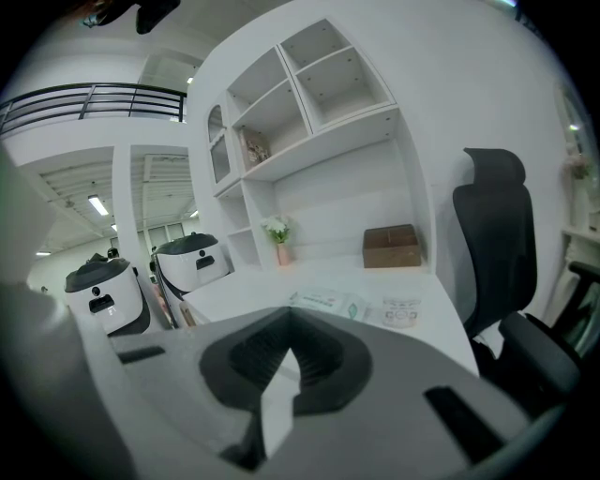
**Are the camera and the brown box at <391, 245> separated by more than 300 mm? Yes or no?**
yes

**How far away from the viewer does point <190, 189> sit (millimetres)? Answer in a sentence.**
Point <190, 189> is at a depth of 2892 mm.

**How far is point <365, 212> from me, looking through this camera (millimetres)? Answer in a sentence.**
The z-distance from the camera to point <365, 212> is 605 mm.

**What's the z-distance of point <216, 267> from the camera (millimetres)? Answer in a sentence.**
The distance from the camera to point <216, 267> comes out to 1069 mm.

**How far is point <239, 197> beyond point <272, 139> as seen from the camera (millimetres)? Answer in a sentence.**
The depth of point <239, 197> exceeds that of point <272, 139> by 157 mm.

**In terms of distance from the camera, by what margin does point <232, 190> exceed point <346, 160> (millimetres)? Answer in a sentence.**
How much farther point <232, 190> is than point <346, 160> from the camera: 145 mm.

**Distance, the brown box at <391, 245> to point <346, 160> (millimetres)? Answer in a sentence.**
Point <346, 160> lies at a distance from the brown box at <391, 245> of about 428 mm.

**Estimate, in the real 3D scene, the distance from point <272, 139> to point <239, 197>. [millimetres] Answer in a sentence.**
The real-world distance between point <272, 139> and point <239, 197> is approximately 431 mm.

